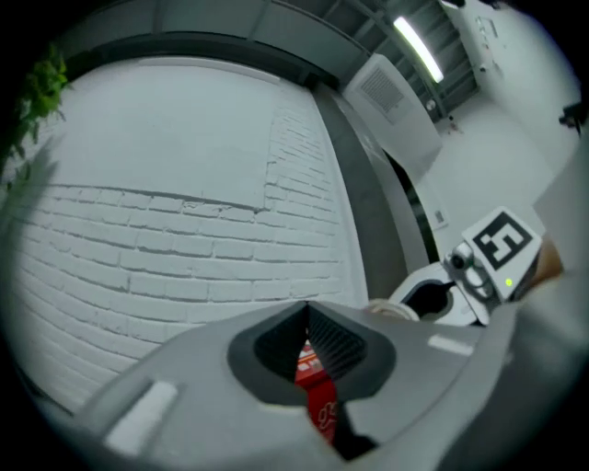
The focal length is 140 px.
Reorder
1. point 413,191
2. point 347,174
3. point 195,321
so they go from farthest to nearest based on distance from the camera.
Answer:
point 413,191
point 347,174
point 195,321

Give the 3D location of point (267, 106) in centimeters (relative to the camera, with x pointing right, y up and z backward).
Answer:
(-21.7, 90.4, -76.5)

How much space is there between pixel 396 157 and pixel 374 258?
8.520 feet

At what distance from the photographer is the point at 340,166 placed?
808 mm

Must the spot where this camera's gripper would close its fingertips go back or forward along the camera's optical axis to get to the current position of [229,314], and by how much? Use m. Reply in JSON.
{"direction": "forward", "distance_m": 0.226}

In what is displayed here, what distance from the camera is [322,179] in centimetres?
73.2

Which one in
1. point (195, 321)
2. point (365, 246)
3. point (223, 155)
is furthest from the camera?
point (365, 246)

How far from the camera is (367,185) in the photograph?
2.042 ft

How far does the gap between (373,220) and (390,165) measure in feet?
1.906

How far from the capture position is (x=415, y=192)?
82.47 inches

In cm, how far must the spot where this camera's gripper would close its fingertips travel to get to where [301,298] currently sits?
38.5

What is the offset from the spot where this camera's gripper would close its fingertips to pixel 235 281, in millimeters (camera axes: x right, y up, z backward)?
(-193, -88, -267)

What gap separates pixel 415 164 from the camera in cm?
203.9

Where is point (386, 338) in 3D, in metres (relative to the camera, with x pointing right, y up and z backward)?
(0.040, -0.047, -0.047)

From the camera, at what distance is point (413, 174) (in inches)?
82.53

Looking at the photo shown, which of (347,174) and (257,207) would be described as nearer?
(257,207)

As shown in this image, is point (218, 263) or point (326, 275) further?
point (326, 275)

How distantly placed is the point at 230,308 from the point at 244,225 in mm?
261

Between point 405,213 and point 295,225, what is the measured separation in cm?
56.3

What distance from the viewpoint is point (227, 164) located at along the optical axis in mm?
483

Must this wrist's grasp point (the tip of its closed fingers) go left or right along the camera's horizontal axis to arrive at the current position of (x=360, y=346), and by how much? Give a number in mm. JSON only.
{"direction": "right", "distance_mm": 21}

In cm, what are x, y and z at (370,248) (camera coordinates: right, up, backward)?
(32.7, -7.0, -58.2)

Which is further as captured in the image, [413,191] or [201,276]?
[413,191]

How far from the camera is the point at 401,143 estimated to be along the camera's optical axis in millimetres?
1757

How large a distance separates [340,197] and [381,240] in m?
0.324

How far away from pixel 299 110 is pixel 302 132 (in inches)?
14.97

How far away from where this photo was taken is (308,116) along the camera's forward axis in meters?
0.989
